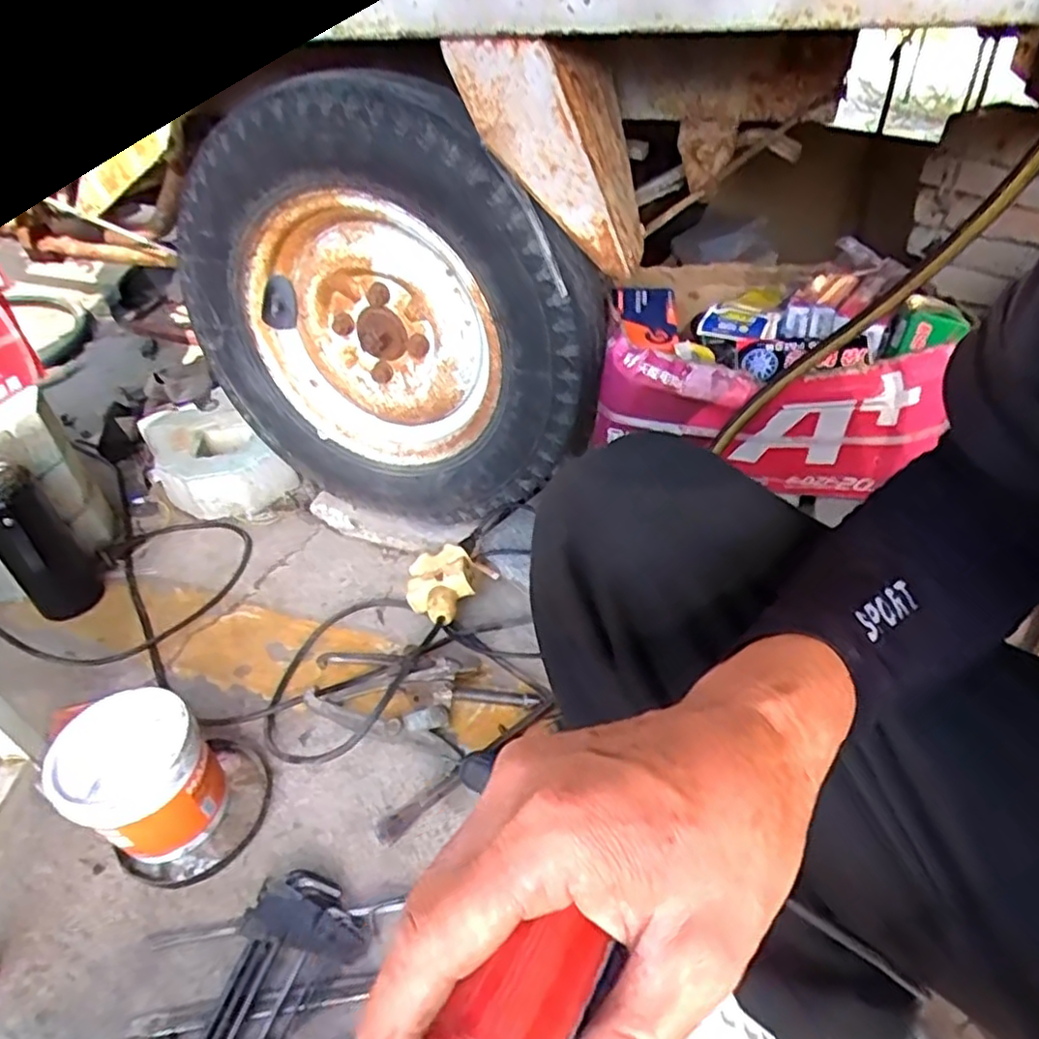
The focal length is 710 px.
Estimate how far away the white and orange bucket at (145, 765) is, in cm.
66.5
